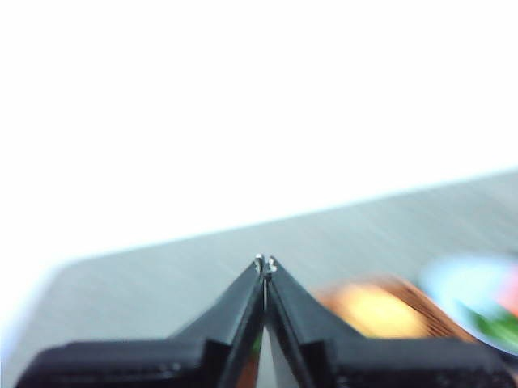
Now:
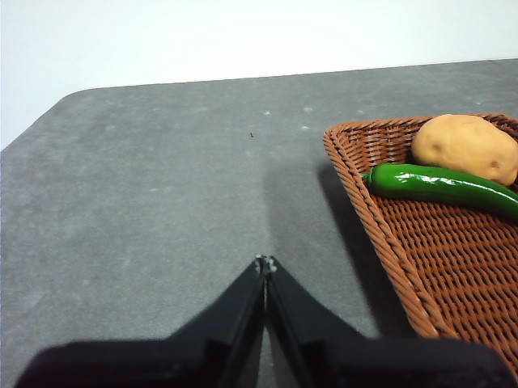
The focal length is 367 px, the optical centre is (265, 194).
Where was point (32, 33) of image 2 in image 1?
out of view
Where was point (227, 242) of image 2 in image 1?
out of view
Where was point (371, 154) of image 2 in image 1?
hidden
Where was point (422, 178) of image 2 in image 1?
hidden
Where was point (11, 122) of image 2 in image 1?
out of view
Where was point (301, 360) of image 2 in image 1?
on the gripper
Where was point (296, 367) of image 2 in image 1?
on the gripper
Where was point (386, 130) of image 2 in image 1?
hidden
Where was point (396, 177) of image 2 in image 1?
hidden
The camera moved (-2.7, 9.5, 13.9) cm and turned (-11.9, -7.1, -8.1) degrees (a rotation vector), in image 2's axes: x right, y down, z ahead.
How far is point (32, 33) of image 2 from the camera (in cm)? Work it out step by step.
Match in image 1: out of view, so can't triangulate
Depth by eye ≈ 65.5 cm
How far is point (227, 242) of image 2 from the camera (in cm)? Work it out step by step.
Match in image 1: out of view, so can't triangulate
Depth by eye ≈ 32.2 cm
